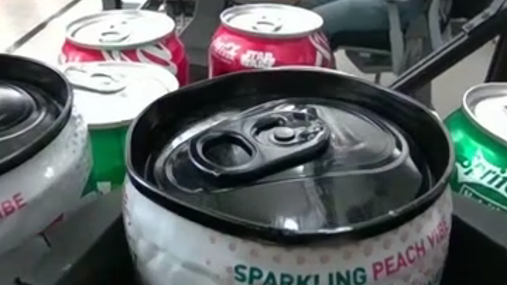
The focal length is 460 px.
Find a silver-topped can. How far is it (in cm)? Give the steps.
Position in the image: (267, 37)
Opposite edges: (211, 42), (320, 33)
Span in pixels = √((320 - 211)² + (42 - 33)²) = 109 px
Real span ≈ 5.7 cm
Distance from the camera = focal length × real span / span in pixels = 460 × 5.7 / 109 = 24.1 cm
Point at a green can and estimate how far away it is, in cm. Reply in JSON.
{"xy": [116, 86], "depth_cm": 16.3}
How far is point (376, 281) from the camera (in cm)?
6.6
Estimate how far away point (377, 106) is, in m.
0.089
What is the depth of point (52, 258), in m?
0.066
